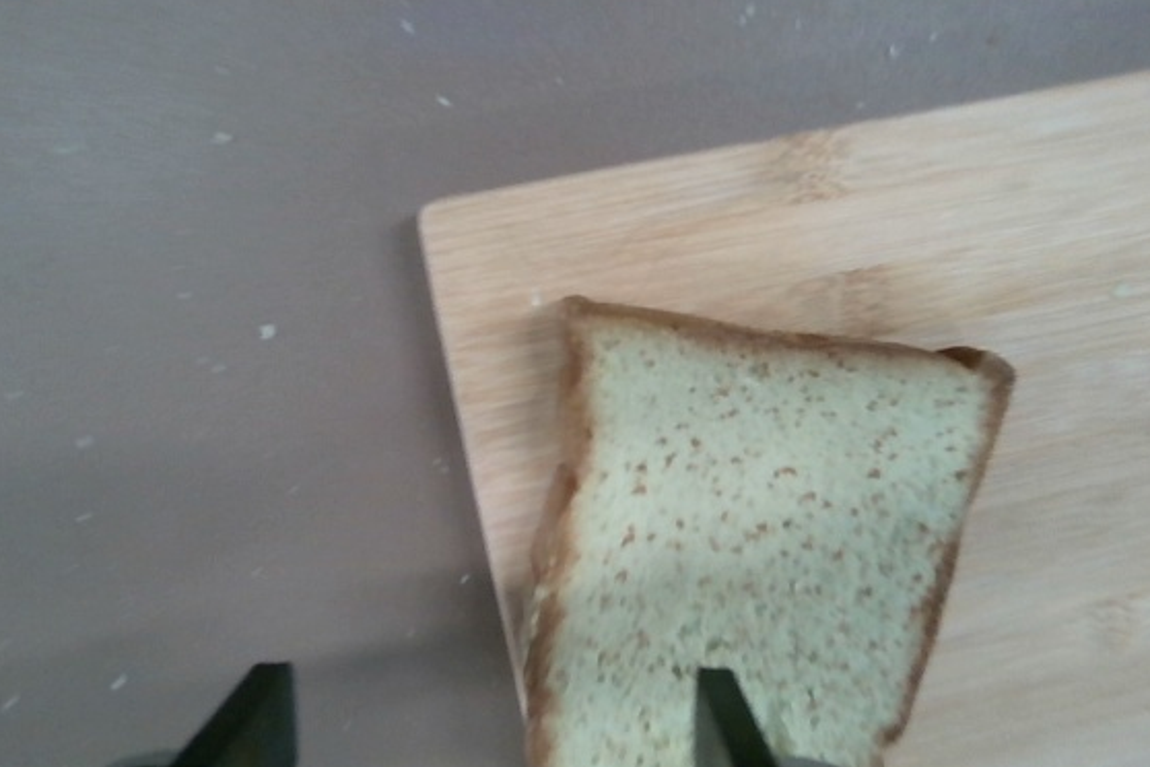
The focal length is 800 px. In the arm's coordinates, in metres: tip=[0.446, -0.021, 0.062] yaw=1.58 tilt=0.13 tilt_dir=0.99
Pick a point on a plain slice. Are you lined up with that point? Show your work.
Plain slice: pixel (761, 495)
Where the gripper would land: (489, 583)
Gap right in the picture ≈ 0.068 m
Gap up in the picture ≈ 0.028 m
Picture right, in the arm's axes = (cos(yaw), sin(yaw)) = (cos(1.58), sin(1.58)) = (-0.009, 1.000)
Picture up, in the arm's axes = (-sin(yaw), cos(yaw)) = (-1.000, -0.009)
Move = gap right × picture right + gap up × picture up = 0.068 × (-0.009, 1.000) + 0.028 × (-1.000, -0.009) = (-0.029, 0.068) m
Goal = tip + move = (0.446, -0.021) + (-0.029, 0.068) = (0.417, 0.047) m
Length of the move = √((-0.029)² + 0.068²) = 0.074 m
Lined up (within 0.02 m)? 0.074 ≥ 0.02, so no
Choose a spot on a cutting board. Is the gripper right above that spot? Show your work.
Cutting board: pixel (1027, 227)
Where the gripper would land: (489, 583)
Gap right in the picture ≈ 0.144 m
Gap up in the picture ≈ 0.095 m
Picture right, in the arm's axes = (cos(yaw), sin(yaw)) = (cos(1.58), sin(1.58)) = (-0.009, 1.000)
Picture up, in the arm's axes = (-sin(yaw), cos(yaw)) = (-1.000, -0.009)
Move = gap right × picture right + gap up × picture up = 0.144 × (-0.009, 1.000) + 0.095 × (-1.000, -0.009) = (-0.096, 0.143) m
Goal = tip + move = (0.446, -0.021) + (-0.096, 0.143) = (0.350, 0.122) m
Length of the move = √((-0.096)² + 0.143²) = 0.172 m
Lined up (within 0.02 m)? 0.172 ≥ 0.02, so no
